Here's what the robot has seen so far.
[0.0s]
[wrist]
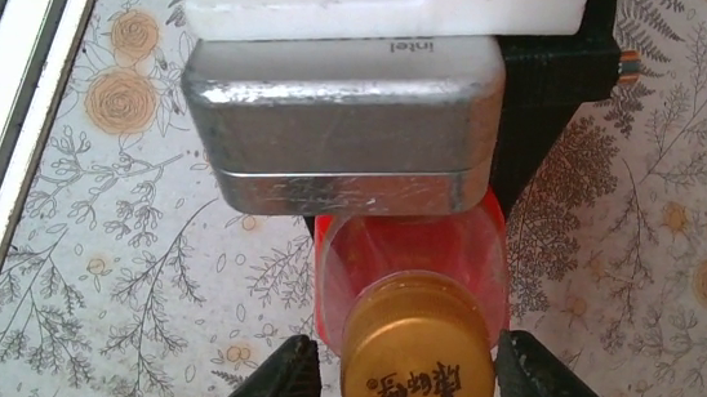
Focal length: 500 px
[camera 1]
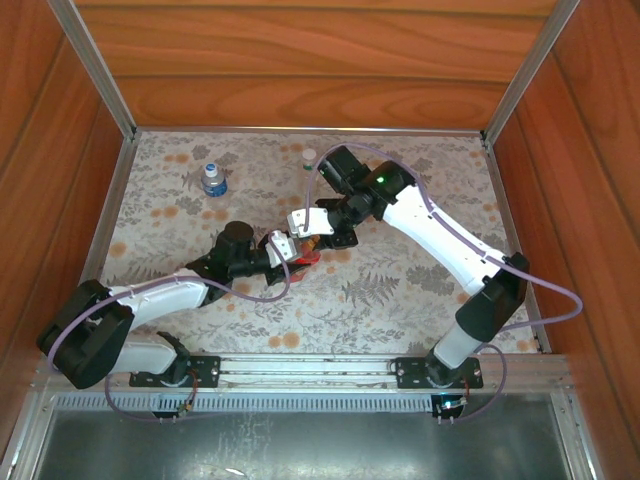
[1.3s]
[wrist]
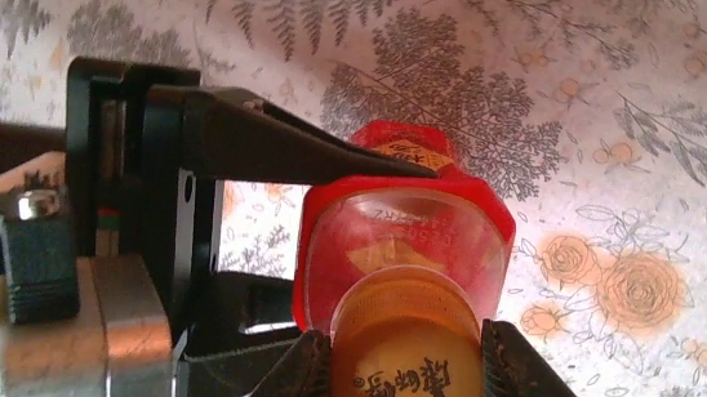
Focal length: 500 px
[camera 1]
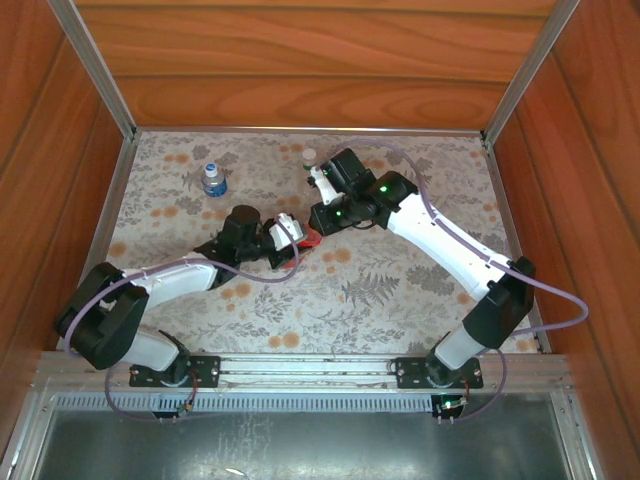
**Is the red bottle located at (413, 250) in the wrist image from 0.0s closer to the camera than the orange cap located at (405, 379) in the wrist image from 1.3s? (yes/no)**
no

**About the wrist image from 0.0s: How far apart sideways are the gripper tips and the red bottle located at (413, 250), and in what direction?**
0.3 cm to the right

